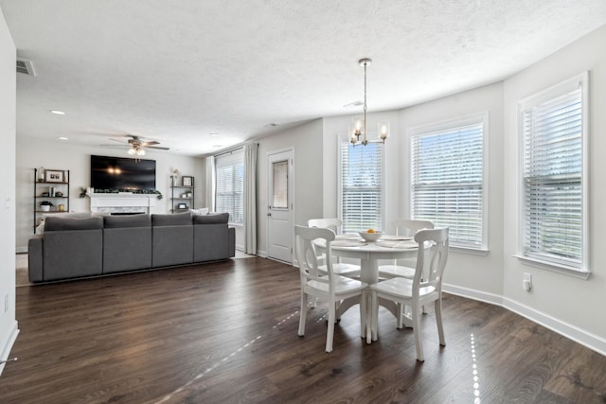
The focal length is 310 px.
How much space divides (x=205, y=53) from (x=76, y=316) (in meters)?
2.91

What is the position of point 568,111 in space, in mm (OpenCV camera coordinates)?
(2407, -824, 2783)

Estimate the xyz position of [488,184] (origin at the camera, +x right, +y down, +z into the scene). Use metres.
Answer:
(2.20, -0.21, 3.64)

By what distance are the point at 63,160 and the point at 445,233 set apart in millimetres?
8552

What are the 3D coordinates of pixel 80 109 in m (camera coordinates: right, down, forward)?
(-3.36, -1.40, 4.65)

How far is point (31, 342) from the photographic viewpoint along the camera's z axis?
2512 mm

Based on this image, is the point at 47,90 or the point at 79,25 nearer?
the point at 79,25

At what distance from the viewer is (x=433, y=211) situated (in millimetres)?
4203

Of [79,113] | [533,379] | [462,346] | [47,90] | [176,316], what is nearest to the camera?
[533,379]

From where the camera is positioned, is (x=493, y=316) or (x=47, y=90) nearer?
(x=493, y=316)

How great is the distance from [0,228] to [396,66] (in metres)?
3.66

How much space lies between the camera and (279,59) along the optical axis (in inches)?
120

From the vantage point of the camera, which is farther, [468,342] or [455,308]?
[455,308]

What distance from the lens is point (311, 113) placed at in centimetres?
481

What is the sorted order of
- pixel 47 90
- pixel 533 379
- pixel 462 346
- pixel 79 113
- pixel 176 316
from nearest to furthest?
pixel 533 379 < pixel 462 346 < pixel 176 316 < pixel 47 90 < pixel 79 113

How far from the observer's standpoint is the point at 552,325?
2.85 m

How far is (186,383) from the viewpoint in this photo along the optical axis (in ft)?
6.39

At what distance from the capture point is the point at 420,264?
2248 mm

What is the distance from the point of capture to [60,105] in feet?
14.7

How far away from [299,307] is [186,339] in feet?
4.08

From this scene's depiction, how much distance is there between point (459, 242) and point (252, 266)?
3.38m

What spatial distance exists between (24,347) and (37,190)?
6.24m

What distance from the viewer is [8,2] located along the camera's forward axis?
218 cm
